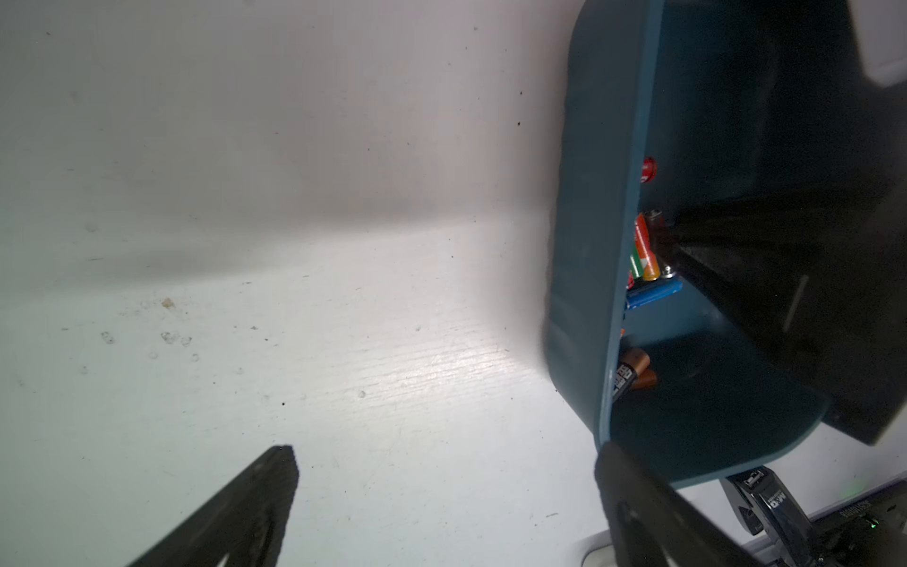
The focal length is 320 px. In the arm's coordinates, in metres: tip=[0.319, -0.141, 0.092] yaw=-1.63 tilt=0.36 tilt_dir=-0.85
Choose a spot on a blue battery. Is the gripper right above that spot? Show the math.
Blue battery: at (663, 288)
Where the gripper would land: (410, 345)
Gap right in the image ≈ 0.155 m
Gap up in the image ≈ 0.022 m
Image right, in the arm's axes = (cos(yaw), sin(yaw)) = (cos(-1.63), sin(-1.63)) = (-0.059, -0.998)
Image up, in the arm's axes = (-sin(yaw), cos(yaw)) = (0.998, -0.059)
Move = gap right * image right + gap up * image up = 0.155 * (-0.059, -0.998) + 0.022 * (0.998, -0.059) = (0.013, -0.156) m
Goal = tip + move = (0.319, -0.141) + (0.013, -0.156) = (0.332, -0.297) m
Distance to move = sqrt(0.013^2 + (-0.156)^2) = 0.157 m
Lined up (within 0.02 m)? 0.157 >= 0.02, so no
